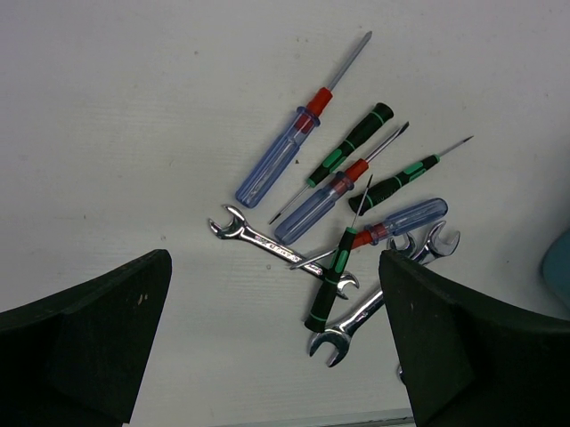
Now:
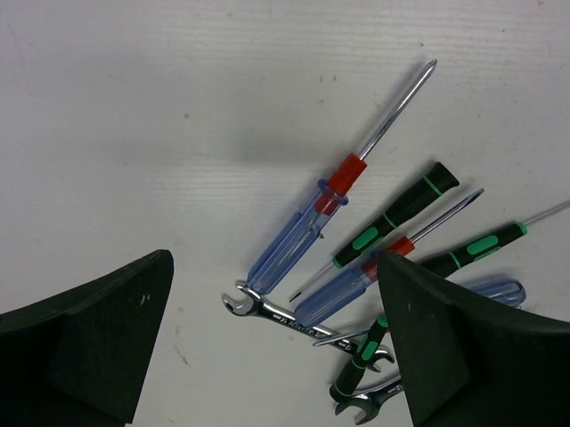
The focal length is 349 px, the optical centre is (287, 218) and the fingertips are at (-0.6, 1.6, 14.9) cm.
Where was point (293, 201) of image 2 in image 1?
[276, 129]
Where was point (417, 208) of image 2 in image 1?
[369, 132]
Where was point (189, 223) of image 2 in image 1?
[185, 145]
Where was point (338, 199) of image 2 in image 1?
[313, 120]
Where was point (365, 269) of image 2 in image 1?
[333, 184]
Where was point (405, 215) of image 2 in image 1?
[361, 137]
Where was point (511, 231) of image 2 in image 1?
[431, 159]
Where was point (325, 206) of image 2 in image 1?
[303, 125]
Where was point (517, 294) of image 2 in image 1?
[442, 206]
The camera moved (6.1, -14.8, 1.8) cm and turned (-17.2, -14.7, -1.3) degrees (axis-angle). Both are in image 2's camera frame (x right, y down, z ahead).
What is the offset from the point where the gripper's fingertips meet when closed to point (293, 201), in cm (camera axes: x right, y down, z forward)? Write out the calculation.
In image 1: (276, 129)
Lens distortion: small
With the camera's turn undone = (276, 129) rotated by (17.2, 14.7, 1.3) degrees = (376, 0)
Shift in y = 0 - 201 = -201 px
Pixels from centre = 0 - 218 = -218 px
Depth = (focal length * move down - pixels from centre * move ahead) / shift = (349 * (-14.8) - (-218) * 1.8) / (-201) = (-5165.2 - (-392.4)) / (-201) = -4772.8 / (-201) = 23.7 cm
Right of the camera = (x - centre x) * depth / focal length = (293 - 287) * 23.7 / 349 = 0.4 cm
Down from the camera = (y - centre y) * depth / focal length = (201 - 218) * 23.7 / 349 = -1.2 cm
From the fingertips = (right, down, depth) - fingertips = (0.4, -1.2, 23.7) - (-0.6, 1.6, 14.9) = (1.0, -2.8, 8.8) cm
Between the fingers? no
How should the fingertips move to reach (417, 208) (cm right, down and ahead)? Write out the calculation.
In image 1: (369, 132)
Lens distortion: small
With the camera's turn undone = (369, 132) rotated by (17.2, 14.7, 1.3) degrees = (497, -7)
Shift in y = -7 - 208 = -215 px
Pixels from centre = -7 - 218 = -225 px
Depth = (focal length * move down - pixels from centre * move ahead) / shift = (349 * (-14.8) - (-225) * 1.8) / (-215) = (-5165.2 - (-405)) / (-215) = -4760.2 / (-215) = 22.1 cm
Right of the camera = (x - centre x) * depth / focal length = (417 - 287) * 22.1 / 349 = 8.2 cm
Down from the camera = (y - centre y) * depth / focal length = (208 - 218) * 22.1 / 349 = -0.6 cm
From the fingertips = (right, down, depth) - fingertips = (8.2, -0.6, 22.1) - (-0.6, 1.6, 14.9) = (8.8, -2.2, 7.2) cm
Between the fingers? no
